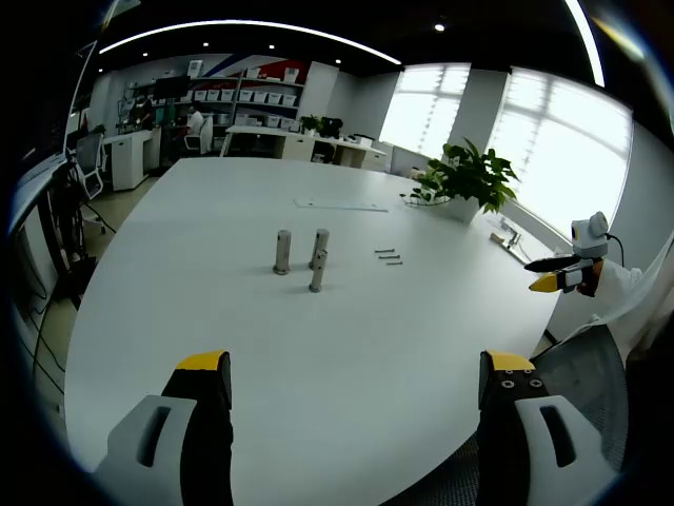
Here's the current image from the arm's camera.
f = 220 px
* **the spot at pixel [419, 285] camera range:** 0.385 m
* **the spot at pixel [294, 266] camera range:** 0.328 m
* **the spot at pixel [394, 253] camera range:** 0.452 m
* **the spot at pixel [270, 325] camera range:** 0.230 m
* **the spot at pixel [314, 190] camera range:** 0.634 m
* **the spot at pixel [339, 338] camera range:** 0.244 m
